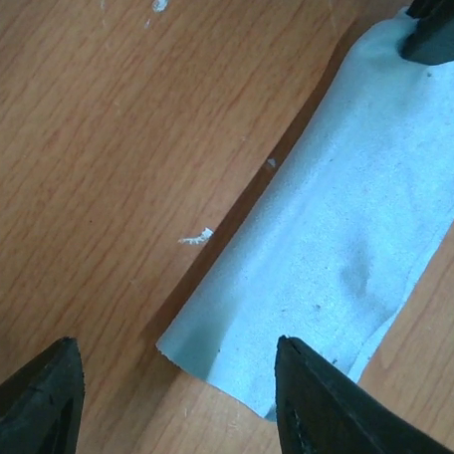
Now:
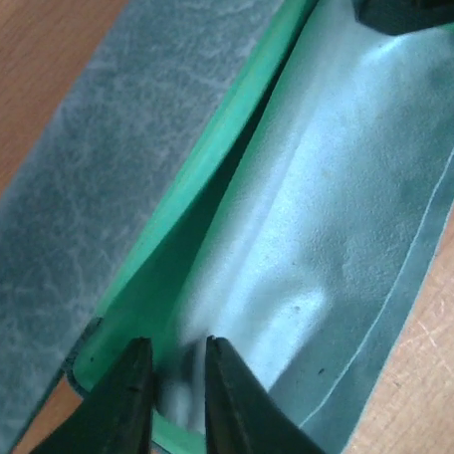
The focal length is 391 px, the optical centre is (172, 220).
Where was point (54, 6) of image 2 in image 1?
out of view
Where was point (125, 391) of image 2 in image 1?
on the gripper
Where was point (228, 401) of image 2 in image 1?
on the gripper
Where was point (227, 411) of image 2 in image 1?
on the gripper
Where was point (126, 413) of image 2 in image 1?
on the gripper
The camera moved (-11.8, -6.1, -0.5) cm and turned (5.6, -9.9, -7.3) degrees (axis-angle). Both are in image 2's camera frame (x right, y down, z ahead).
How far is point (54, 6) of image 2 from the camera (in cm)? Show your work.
Same point in image 1: out of view, so can't triangulate
Estimated depth ~ 13.5 cm
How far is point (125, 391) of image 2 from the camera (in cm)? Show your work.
Same point in image 1: it moves with the camera, so can't triangulate
Estimated depth ~ 6.8 cm
